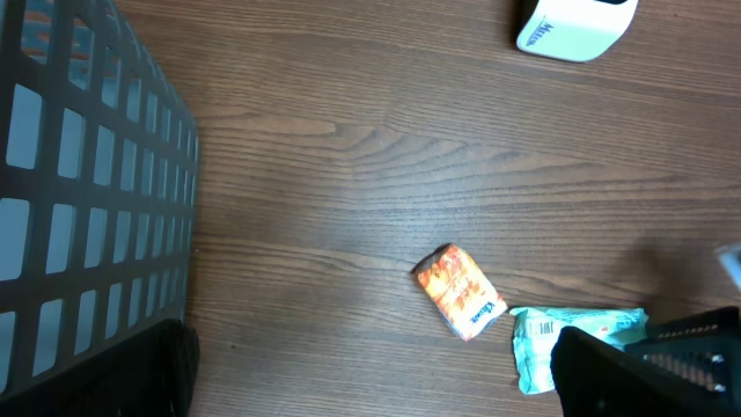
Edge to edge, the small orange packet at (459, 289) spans 2 in.
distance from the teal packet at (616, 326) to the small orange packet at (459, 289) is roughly 6 in
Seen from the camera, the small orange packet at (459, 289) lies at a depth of 13 in.
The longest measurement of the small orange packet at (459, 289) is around 3 in.
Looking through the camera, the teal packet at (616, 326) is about 14 in away.
